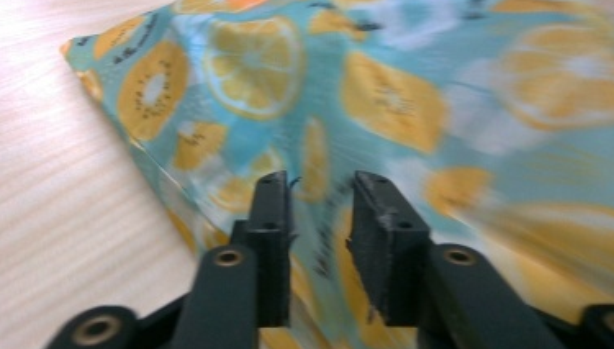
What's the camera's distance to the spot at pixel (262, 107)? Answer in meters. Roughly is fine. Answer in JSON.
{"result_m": 0.17}
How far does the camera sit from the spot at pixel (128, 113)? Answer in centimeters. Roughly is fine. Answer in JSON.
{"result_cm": 18}
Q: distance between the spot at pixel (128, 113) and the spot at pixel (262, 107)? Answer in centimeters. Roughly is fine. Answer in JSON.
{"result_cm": 8}
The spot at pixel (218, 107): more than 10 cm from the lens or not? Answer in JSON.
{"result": true}
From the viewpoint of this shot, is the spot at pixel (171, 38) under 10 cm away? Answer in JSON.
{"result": false}
